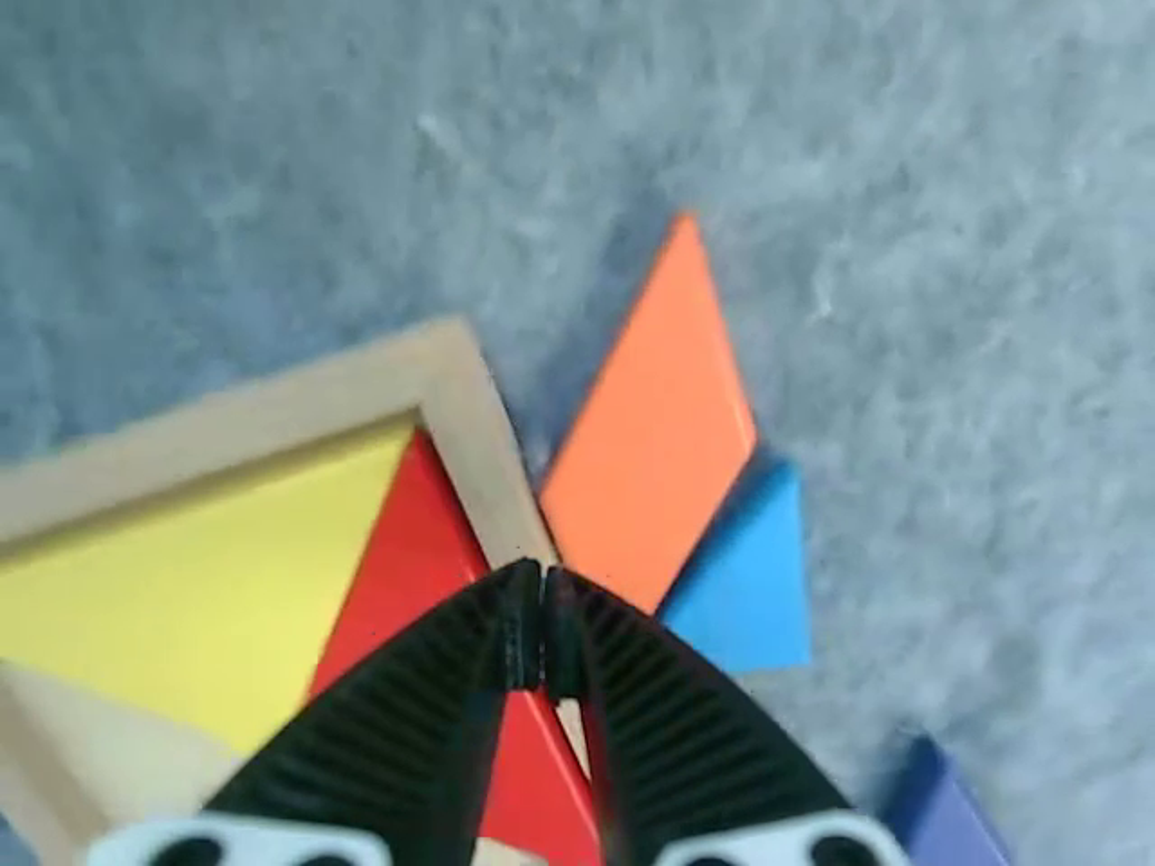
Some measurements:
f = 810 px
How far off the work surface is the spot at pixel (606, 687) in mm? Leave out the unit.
43
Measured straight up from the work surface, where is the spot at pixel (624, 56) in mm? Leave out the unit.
0
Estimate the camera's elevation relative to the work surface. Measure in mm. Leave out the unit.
121
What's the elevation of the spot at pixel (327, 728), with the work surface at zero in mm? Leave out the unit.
54
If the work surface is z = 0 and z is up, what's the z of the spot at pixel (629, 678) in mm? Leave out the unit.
41
